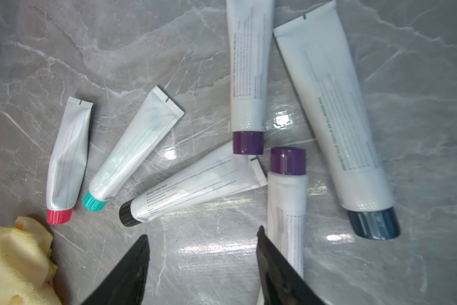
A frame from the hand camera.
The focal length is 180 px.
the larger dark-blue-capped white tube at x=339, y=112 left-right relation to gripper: Right.
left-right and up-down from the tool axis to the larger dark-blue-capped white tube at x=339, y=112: Right by 0.10 m, then up by 0.05 m.
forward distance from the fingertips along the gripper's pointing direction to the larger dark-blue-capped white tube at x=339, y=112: 0.06 m.
